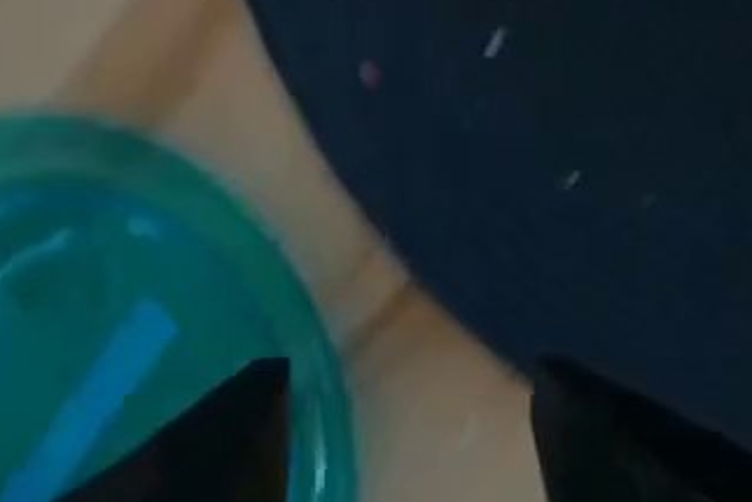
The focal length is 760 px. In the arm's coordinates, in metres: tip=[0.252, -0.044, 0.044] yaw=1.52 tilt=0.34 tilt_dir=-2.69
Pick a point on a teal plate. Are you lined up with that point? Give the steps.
Teal plate: pixel (38, 286)
Spot straight below the gripper: (445, 335)
Error right in the image ≈ -0.100 m
Error up in the image ≈ 0.009 m
Image right, in the arm's axes = (cos(yaw), sin(yaw)) = (cos(1.52), sin(1.52)) = (0.051, 0.999)
Image up, in the arm's axes = (-sin(yaw), cos(yaw)) = (-0.999, 0.051)
Move = error right × image right + error up × image up = -0.100 × (0.051, 0.999) + 0.009 × (-0.999, 0.051) = (-0.014, -0.099) m
Target = tip + move = (0.252, -0.044) + (-0.014, -0.099) = (0.238, -0.143) m
Distance to move = √((-0.014)² + (-0.099)²) = 0.100 m
Lined up (within 0.02 m)? 0.100 ≥ 0.02, so no
